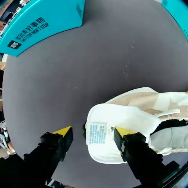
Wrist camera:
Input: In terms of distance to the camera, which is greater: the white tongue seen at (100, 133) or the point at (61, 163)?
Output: The point at (61, 163).
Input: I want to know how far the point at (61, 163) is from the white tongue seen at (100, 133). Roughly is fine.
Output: Approximately 23 centimeters.
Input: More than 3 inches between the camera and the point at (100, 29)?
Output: Yes.
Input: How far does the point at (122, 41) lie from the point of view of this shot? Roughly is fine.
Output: Approximately 16 centimeters.
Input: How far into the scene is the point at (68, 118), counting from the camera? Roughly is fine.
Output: Approximately 18 centimeters.
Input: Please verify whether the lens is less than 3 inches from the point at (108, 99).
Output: No.
